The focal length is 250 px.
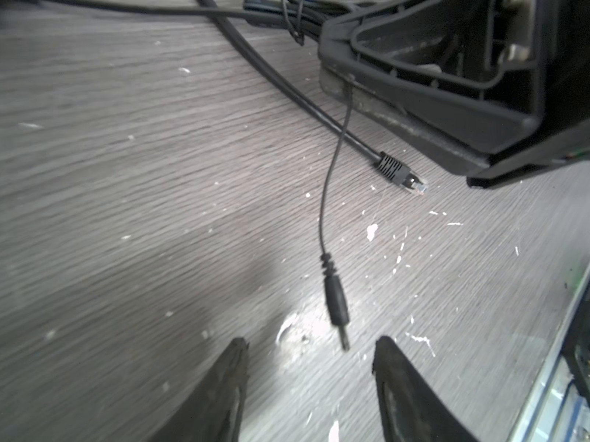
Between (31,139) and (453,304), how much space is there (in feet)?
0.822

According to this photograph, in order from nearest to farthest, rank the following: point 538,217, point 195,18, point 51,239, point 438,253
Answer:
point 51,239 → point 195,18 → point 438,253 → point 538,217

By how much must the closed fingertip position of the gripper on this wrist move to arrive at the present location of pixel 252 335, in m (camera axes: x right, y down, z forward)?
(-0.024, 0.003, 0.024)

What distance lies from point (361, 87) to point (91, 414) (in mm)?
150

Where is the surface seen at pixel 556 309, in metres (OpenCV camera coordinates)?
(0.282, 0.090, 0.253)

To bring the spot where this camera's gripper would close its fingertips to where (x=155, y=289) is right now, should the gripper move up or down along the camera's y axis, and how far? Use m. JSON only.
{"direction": "up", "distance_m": 0.021}

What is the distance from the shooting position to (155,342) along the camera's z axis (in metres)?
0.104

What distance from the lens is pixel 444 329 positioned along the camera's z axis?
0.177 metres

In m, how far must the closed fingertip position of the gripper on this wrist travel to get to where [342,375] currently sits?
0.057

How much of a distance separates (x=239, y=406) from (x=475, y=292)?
0.198 metres

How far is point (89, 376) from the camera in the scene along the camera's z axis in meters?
0.095

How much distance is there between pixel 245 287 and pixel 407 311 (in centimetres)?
11.1

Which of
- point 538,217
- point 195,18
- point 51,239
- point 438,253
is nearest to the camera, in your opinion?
point 51,239

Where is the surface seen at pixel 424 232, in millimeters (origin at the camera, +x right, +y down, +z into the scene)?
(97, 8, 179)

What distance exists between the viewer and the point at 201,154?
4.68 inches

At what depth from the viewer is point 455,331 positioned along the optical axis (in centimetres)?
18.1

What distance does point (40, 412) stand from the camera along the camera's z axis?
0.294ft

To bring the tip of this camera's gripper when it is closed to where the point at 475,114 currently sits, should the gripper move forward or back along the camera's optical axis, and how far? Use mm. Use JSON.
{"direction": "back", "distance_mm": 19}

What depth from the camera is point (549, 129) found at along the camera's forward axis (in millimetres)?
68

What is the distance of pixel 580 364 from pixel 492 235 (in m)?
0.162

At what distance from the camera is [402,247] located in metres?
0.168

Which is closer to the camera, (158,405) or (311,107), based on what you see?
(158,405)

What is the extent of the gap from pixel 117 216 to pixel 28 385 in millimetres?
57

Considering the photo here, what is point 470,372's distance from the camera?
0.183 meters

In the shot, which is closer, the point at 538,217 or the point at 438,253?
the point at 438,253

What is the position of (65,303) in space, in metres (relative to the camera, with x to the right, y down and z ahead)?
(-0.081, 0.027, 0.094)

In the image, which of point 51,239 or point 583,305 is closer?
point 51,239
